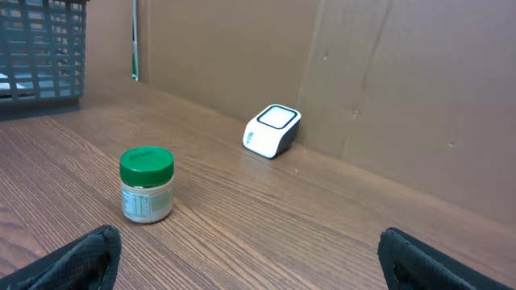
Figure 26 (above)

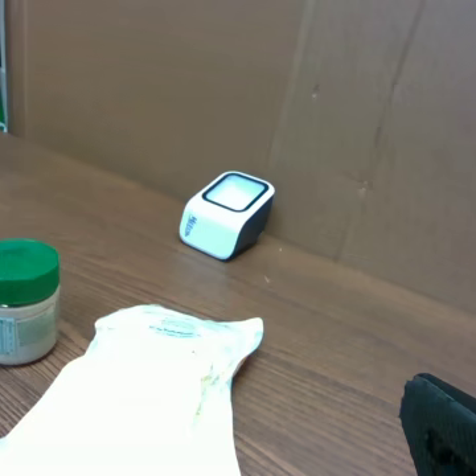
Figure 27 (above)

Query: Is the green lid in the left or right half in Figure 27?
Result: Left.
